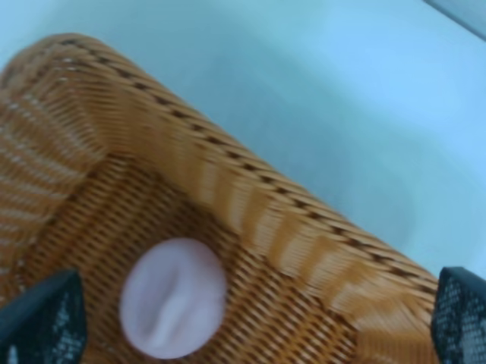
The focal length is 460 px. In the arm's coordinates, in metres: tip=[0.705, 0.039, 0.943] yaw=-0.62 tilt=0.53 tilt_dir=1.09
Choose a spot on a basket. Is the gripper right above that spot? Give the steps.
Basket: pixel (228, 174)
Spot straight below the gripper: (260, 264)
Error right in the picture ≈ -0.016 m
Error up in the picture ≈ 0.050 m
Picture right, in the arm's axes = (cos(yaw), sin(yaw)) = (cos(-0.62), sin(-0.62)) = (0.814, -0.581)
Picture up, in the arm's axes = (-sin(yaw), cos(yaw)) = (0.581, 0.814)
Move = error right * picture right + error up * picture up = -0.016 * (0.814, -0.581) + 0.050 * (0.581, 0.814) = (0.016, 0.050) m
Goal = tip + move = (0.705, 0.039) + (0.016, 0.050) = (0.721, 0.089) m
Length of the move = sqrt(0.016^2 + 0.050^2) = 0.052 m
Lined up (within 0.02 m)? 0.052 >= 0.02, so no
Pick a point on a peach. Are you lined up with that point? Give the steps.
Peach: pixel (173, 307)
Spot straight below the gripper: (260, 264)
Error right in the picture ≈ -0.051 m
Error up in the picture ≈ -0.024 m
Picture right, in the arm's axes = (cos(yaw), sin(yaw)) = (cos(-0.62), sin(-0.62)) = (0.814, -0.581)
Picture up, in the arm's axes = (-sin(yaw), cos(yaw)) = (0.581, 0.814)
Move = error right * picture right + error up * picture up = -0.051 * (0.814, -0.581) + (-0.024) * (0.581, 0.814) = (-0.055, 0.010) m
Goal = tip + move = (0.705, 0.039) + (-0.055, 0.010) = (0.650, 0.049) m
Length of the move = sqrt((-0.055)^2 + 0.010^2) = 0.056 m
Lined up (within 0.02 m)? 0.056 >= 0.02, so no
